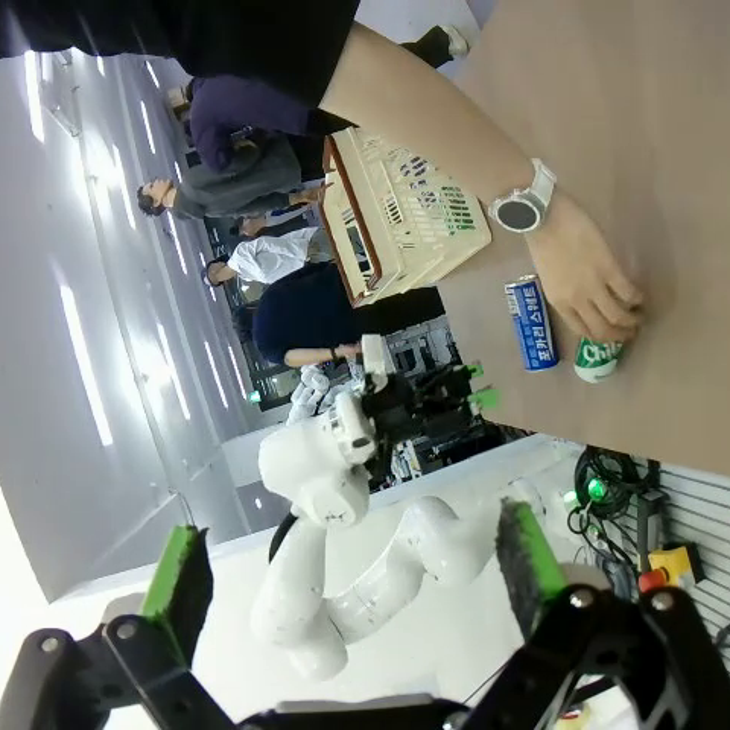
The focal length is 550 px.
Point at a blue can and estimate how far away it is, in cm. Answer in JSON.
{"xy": [525, 297], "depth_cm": 75.4}
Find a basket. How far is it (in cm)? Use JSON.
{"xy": [400, 221], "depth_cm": 84.5}
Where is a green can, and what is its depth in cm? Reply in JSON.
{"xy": [596, 358], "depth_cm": 61.1}
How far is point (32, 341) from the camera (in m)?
2.498
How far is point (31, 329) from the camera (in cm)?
251.4
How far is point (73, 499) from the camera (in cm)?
247.2
